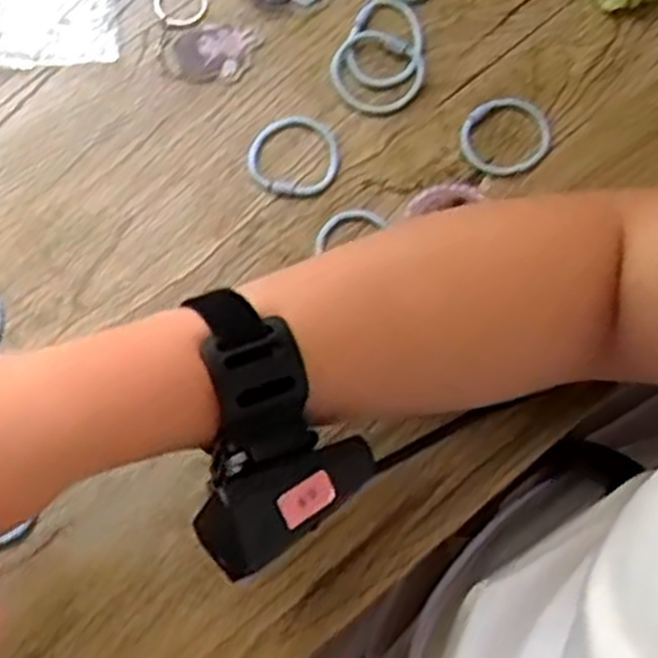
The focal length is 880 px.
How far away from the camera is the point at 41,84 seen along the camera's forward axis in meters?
0.47

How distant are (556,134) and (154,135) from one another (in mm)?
225

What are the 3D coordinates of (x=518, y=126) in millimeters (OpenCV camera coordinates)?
(105, -113, 496)

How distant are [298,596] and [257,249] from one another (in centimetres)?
17.3

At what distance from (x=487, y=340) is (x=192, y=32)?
0.25 m

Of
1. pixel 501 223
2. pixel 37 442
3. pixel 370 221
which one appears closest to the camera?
pixel 37 442

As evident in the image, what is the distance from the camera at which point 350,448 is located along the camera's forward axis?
35.7cm

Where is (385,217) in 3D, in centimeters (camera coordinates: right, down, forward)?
(3.0, -6.0, 47.7)

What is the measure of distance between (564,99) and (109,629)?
36.8 cm

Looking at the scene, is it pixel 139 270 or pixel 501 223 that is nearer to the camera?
pixel 501 223

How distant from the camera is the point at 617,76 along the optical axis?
0.51 m

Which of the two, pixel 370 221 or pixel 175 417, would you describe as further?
pixel 370 221

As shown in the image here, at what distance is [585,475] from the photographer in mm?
488

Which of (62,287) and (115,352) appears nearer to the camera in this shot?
(115,352)

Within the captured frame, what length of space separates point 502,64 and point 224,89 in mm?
159

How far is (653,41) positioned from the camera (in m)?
0.52

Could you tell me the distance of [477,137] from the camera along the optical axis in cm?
49.0

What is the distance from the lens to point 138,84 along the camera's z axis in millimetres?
478

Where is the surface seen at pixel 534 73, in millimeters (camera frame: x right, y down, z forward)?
(115, -144, 499)

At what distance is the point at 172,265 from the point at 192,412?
0.15m

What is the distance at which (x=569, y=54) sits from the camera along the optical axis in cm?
50.7

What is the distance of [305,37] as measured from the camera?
495 millimetres

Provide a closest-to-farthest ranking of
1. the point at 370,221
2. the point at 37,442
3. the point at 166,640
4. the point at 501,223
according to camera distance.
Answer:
the point at 37,442 → the point at 501,223 → the point at 166,640 → the point at 370,221
